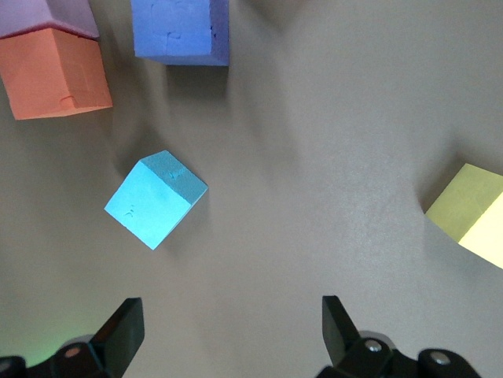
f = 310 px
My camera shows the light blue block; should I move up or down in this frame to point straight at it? Up.
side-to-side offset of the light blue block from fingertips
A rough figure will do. 71 millimeters left.
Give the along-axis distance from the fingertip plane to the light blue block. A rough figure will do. 102 millimeters.
